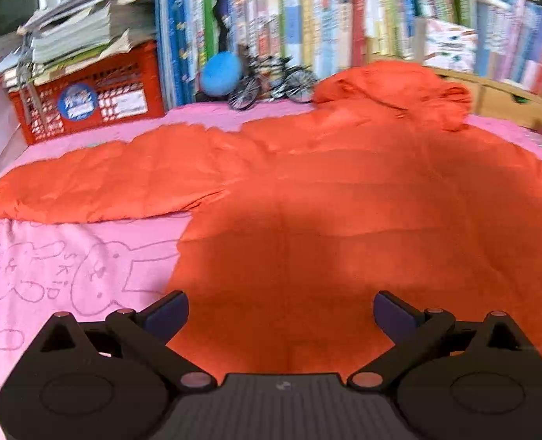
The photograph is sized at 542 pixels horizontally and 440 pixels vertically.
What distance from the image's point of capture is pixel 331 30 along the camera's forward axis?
1.402 feet

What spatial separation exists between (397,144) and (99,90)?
0.495 m

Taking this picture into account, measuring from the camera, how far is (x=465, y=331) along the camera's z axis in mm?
74

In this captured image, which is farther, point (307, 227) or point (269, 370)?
point (307, 227)

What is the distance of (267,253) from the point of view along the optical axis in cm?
19.1

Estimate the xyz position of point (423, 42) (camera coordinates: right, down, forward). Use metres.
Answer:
(0.266, -0.318, 0.396)

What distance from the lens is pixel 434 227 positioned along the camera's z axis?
19.8 cm

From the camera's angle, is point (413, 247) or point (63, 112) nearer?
point (413, 247)

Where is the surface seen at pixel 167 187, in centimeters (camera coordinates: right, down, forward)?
(-8.9, -2.8, 23.8)

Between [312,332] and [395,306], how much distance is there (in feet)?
0.184

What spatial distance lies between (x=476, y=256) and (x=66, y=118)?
0.671 m

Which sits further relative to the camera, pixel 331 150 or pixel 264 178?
pixel 331 150

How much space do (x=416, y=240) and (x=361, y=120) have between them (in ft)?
0.622

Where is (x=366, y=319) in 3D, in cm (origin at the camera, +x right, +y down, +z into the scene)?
(5.3, 5.6, 15.1)

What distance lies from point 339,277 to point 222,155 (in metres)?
0.158

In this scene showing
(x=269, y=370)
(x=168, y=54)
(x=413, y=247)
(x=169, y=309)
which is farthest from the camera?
(x=168, y=54)

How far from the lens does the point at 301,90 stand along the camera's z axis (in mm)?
469

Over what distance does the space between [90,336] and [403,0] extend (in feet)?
2.065

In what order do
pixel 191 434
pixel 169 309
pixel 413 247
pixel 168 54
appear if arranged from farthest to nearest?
pixel 168 54 > pixel 413 247 > pixel 169 309 > pixel 191 434

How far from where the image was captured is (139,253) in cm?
22.2

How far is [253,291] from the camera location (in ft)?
0.559

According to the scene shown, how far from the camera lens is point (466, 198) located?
223mm

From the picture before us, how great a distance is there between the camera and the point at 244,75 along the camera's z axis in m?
0.450
